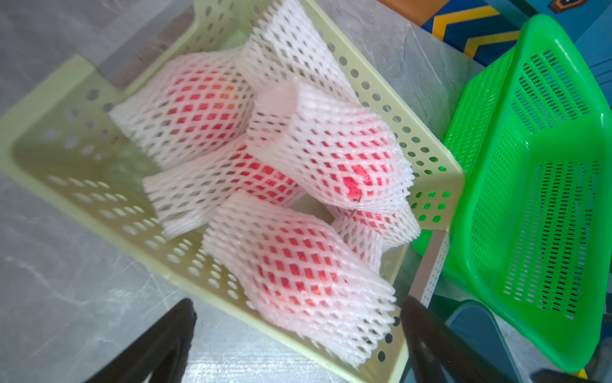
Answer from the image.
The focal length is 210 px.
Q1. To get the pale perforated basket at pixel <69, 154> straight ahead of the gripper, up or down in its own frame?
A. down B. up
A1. B.

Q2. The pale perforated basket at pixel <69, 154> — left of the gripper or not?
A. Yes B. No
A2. A.

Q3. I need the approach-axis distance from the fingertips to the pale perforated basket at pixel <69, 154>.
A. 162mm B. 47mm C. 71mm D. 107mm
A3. C.

